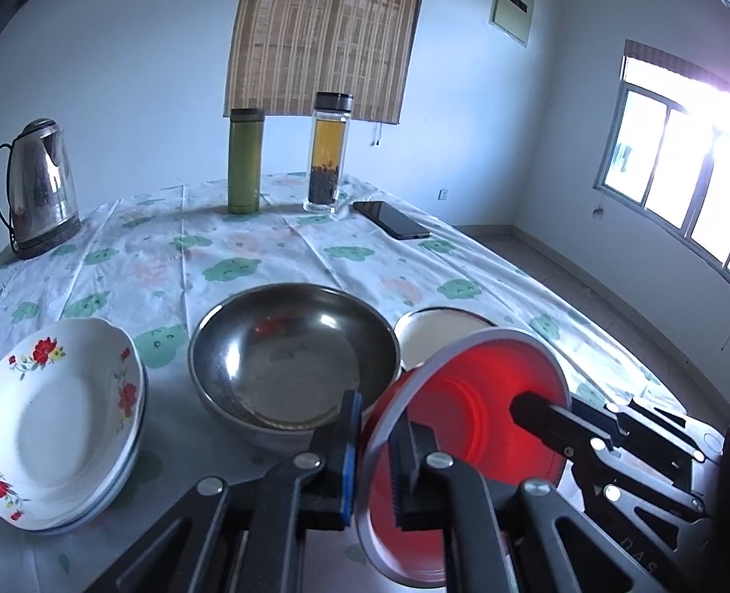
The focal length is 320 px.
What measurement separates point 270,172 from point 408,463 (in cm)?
197.9

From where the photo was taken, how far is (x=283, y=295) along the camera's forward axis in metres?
0.226

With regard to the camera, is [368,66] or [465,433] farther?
[368,66]

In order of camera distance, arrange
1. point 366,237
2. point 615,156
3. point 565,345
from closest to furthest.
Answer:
1. point 565,345
2. point 366,237
3. point 615,156

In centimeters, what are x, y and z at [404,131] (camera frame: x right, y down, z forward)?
(27.7, -120.0, 205.3)

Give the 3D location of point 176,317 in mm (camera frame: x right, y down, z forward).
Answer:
(-183, 17, 268)

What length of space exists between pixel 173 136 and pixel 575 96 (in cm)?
348.6

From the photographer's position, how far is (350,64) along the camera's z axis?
159.5 centimetres

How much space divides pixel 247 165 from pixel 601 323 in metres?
2.659

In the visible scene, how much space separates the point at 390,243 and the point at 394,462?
0.415m

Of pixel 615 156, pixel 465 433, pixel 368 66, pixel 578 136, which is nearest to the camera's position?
pixel 465 433

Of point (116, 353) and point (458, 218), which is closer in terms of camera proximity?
point (116, 353)

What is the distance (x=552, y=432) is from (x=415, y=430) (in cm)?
7.2

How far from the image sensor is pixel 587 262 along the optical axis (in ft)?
8.483

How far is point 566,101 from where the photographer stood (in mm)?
2302

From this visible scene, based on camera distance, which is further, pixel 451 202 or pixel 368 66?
pixel 451 202

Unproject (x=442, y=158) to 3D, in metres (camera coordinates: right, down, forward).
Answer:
(0.615, -1.127, 2.339)

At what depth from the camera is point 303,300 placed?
230 mm

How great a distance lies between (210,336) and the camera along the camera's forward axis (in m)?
0.185

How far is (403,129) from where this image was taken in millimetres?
2041

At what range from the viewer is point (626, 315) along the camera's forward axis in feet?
7.349

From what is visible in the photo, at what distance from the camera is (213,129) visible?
1430 mm

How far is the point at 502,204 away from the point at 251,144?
3091mm
